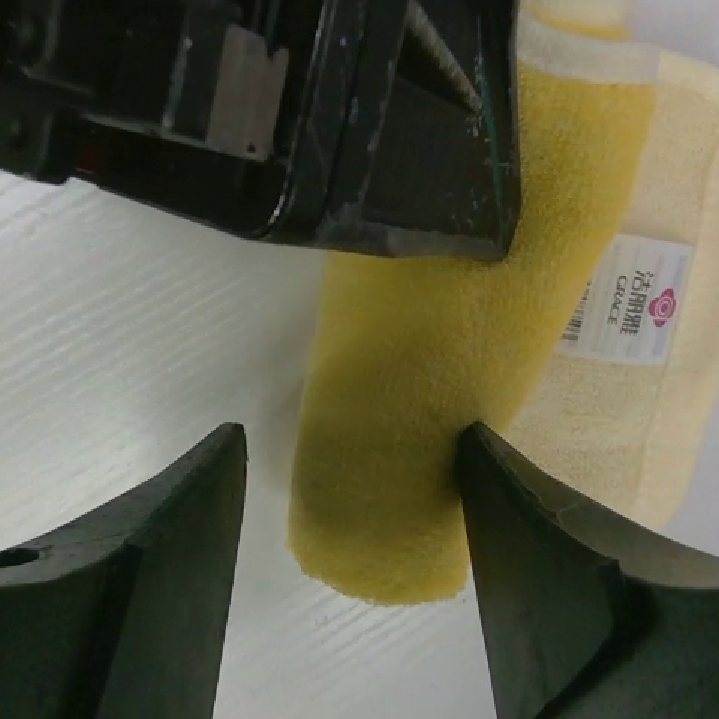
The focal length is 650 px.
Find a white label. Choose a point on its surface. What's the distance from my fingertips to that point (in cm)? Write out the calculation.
Where the fingertips would meet: pixel (350, 435), depth ≈ 15.0 cm
White label: pixel (632, 300), depth ≈ 16.3 cm
Forward = object depth - fingertip depth = 16.3 - 15.0 = 1.3 cm
Right of the fingertips ≈ 7.1 cm
Down from the fingertips ≈ -3.2 cm
Total distance = sqrt(forward^2 + right^2 + down^2) = sqrt(1.3^2 + 7.1^2 + (-3.2)^2) = 7.9 cm
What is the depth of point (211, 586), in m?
0.11
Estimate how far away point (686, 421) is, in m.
0.18
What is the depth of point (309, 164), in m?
0.06
